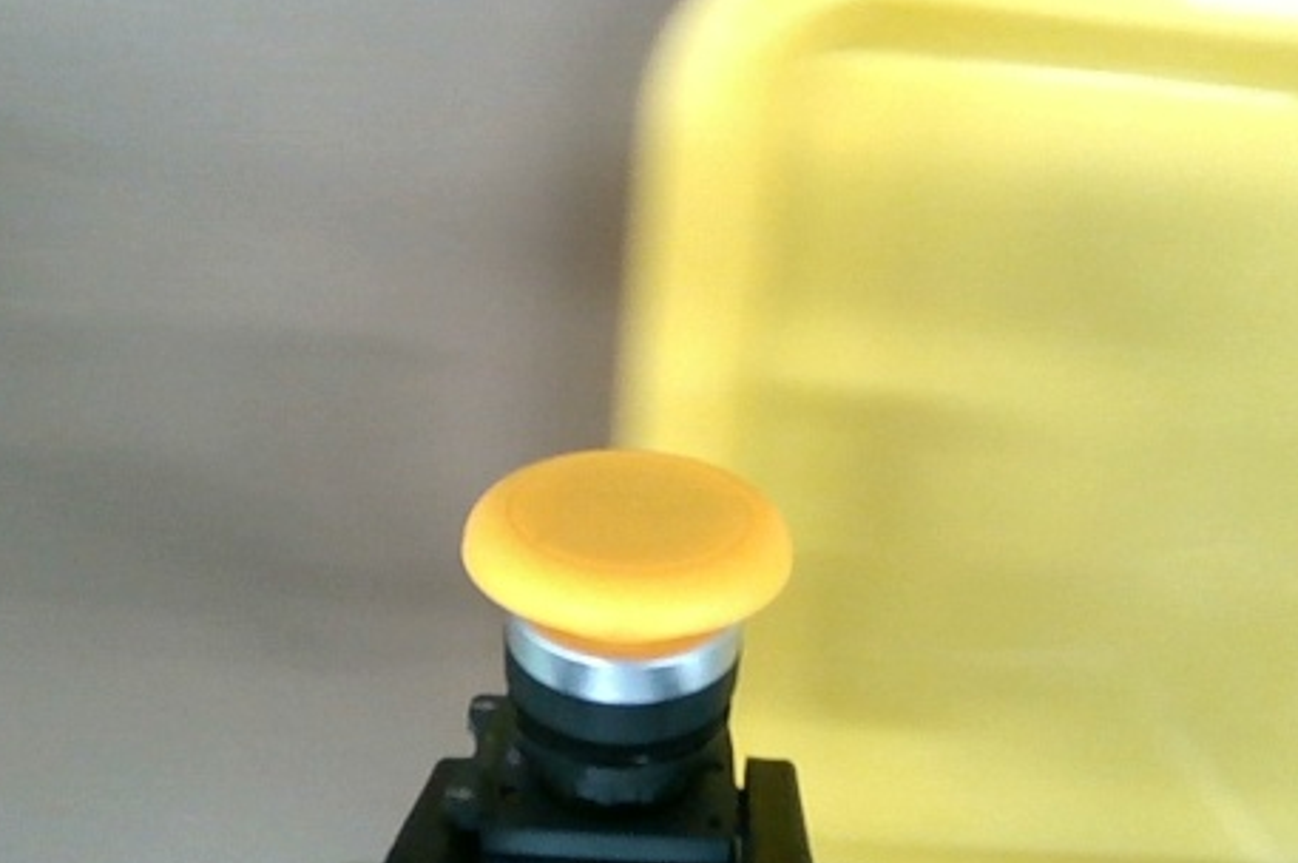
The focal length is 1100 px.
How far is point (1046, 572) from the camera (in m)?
0.257
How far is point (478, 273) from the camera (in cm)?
23.0
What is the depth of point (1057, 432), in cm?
24.4
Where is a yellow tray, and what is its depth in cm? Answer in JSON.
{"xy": [1126, 282], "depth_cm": 23.2}
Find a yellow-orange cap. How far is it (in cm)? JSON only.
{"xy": [634, 552], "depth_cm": 12.3}
